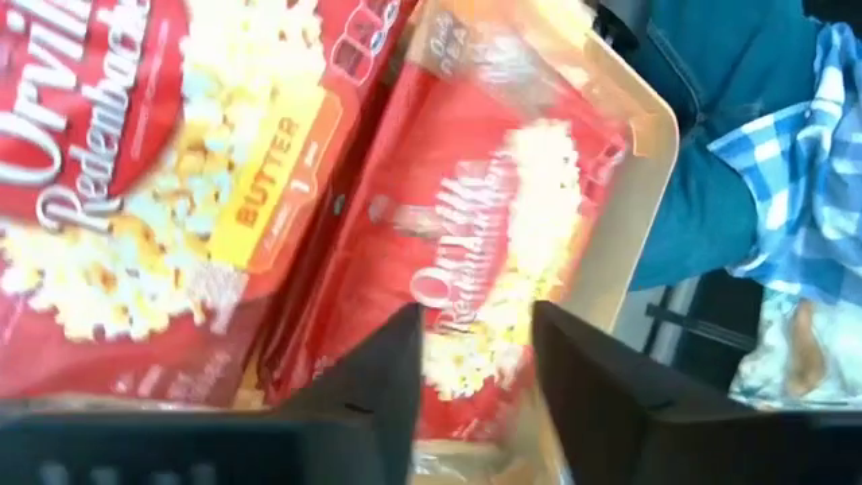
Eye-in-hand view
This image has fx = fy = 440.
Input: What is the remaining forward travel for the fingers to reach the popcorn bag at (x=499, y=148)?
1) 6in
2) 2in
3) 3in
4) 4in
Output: 3
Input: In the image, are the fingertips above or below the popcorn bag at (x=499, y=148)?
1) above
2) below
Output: 2
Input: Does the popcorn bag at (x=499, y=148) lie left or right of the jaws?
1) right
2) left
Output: 1
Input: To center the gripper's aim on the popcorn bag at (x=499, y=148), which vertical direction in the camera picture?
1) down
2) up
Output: 2
